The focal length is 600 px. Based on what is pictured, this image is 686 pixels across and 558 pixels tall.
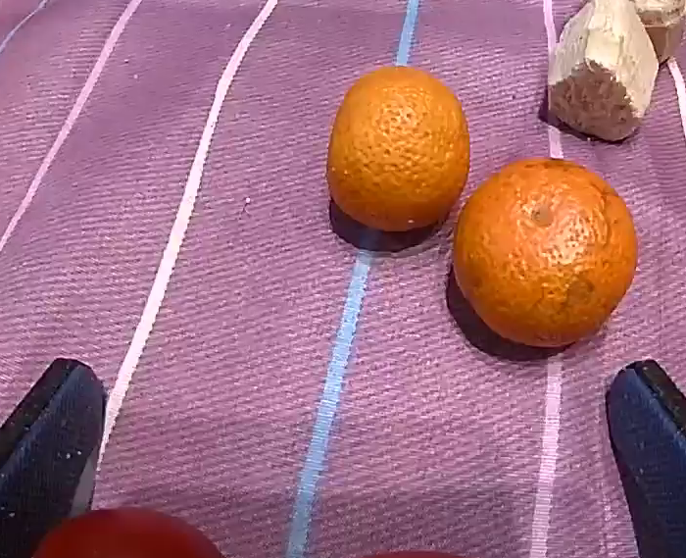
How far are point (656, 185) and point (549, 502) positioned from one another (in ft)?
0.270

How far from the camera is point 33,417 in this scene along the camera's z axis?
0.090 m

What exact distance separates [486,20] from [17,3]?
164 mm

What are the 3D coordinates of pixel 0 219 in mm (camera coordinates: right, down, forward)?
(-86, -12, 134)

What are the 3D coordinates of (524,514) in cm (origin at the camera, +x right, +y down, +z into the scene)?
(3.2, 4.4, 10.1)

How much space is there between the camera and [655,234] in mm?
128

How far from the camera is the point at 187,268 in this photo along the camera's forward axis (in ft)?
0.421

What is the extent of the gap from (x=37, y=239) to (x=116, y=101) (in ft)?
0.150

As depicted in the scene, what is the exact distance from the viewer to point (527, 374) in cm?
11.4

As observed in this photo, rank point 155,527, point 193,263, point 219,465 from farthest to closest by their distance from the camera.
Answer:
point 193,263, point 219,465, point 155,527

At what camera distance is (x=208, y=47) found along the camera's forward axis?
16.0cm

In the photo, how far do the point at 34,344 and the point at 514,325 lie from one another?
0.099m

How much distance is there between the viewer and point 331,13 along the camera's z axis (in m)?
0.166

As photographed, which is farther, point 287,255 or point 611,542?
point 287,255

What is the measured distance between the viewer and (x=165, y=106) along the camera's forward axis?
5.91 inches

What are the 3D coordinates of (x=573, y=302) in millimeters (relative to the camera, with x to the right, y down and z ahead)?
(40, 5, 99)

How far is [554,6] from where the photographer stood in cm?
16.8

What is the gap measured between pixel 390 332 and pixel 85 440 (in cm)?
6.3

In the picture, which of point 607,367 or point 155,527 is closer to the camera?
point 155,527

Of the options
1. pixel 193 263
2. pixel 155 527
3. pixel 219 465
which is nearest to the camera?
pixel 155 527

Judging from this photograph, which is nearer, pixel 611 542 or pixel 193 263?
pixel 611 542

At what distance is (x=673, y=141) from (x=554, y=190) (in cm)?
6.7

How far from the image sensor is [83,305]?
124mm
